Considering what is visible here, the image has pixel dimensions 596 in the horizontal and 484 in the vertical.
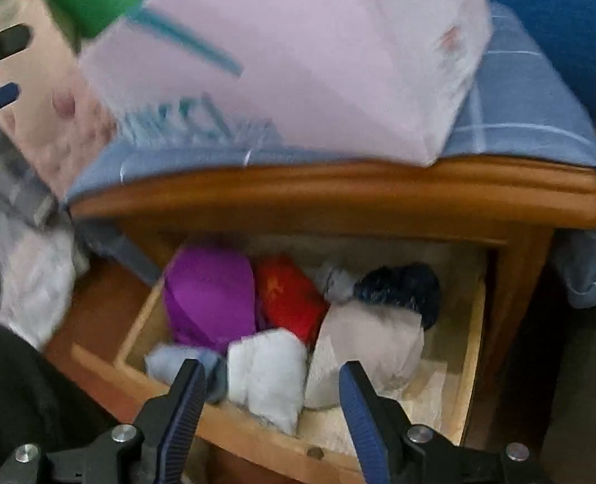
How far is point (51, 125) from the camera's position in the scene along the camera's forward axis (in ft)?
2.033

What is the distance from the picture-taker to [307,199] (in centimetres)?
18.7

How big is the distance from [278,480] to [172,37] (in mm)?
615

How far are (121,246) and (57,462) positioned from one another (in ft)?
1.284

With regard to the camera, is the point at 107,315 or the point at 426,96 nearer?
the point at 426,96

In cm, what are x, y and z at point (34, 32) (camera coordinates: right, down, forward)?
(-57.8, -50.7, 49.5)

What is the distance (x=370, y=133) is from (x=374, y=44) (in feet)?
0.143

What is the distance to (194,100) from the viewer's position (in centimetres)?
19.3

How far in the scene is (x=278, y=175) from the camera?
0.617 ft

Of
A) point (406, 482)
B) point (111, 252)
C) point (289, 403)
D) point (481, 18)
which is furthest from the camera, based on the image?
point (111, 252)

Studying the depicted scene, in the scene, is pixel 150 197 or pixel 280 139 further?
pixel 150 197

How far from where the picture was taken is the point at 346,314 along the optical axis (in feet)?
0.906

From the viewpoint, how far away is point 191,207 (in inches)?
9.20

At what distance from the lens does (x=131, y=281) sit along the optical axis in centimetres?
100.0

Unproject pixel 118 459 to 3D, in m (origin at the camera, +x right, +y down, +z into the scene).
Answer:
(-0.042, 0.050, 0.060)

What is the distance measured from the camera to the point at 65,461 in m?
0.058

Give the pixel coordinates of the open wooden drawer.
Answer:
(277, 440)

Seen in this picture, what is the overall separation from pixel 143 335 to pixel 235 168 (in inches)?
10.78
